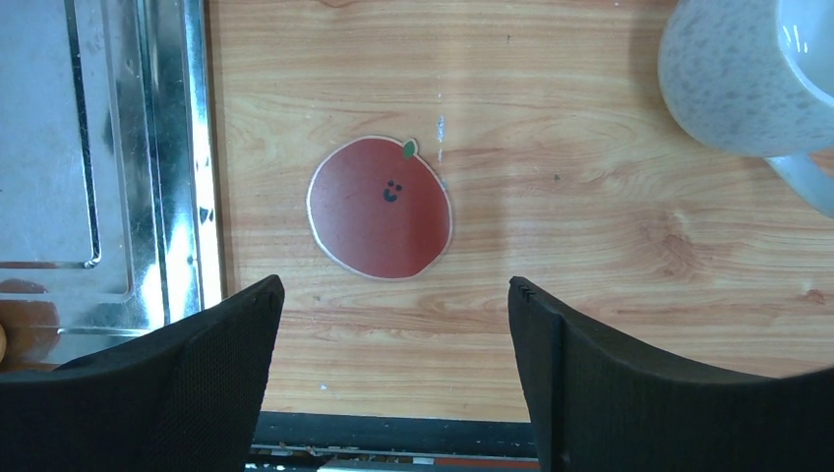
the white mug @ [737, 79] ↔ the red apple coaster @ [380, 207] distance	17.5 cm.
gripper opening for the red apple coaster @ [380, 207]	8.1 cm.
